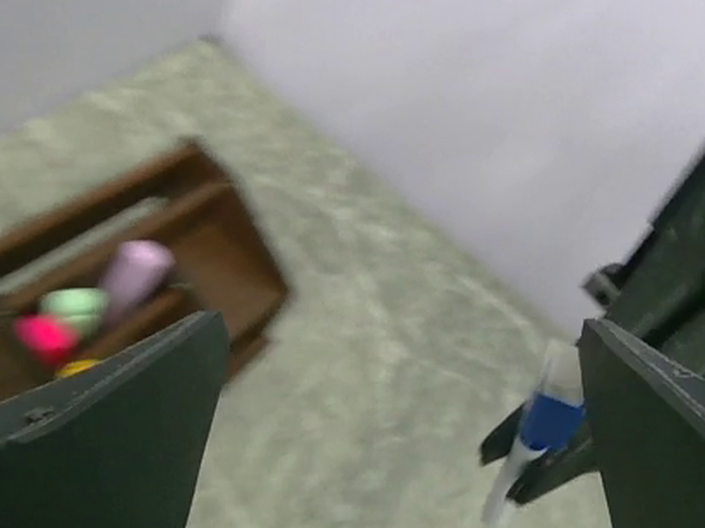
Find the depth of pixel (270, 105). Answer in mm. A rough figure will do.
764 millimeters.
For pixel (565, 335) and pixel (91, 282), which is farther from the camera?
Pixel (565, 335).
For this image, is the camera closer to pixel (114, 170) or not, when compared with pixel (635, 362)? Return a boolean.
False
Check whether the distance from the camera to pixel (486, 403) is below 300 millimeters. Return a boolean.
False
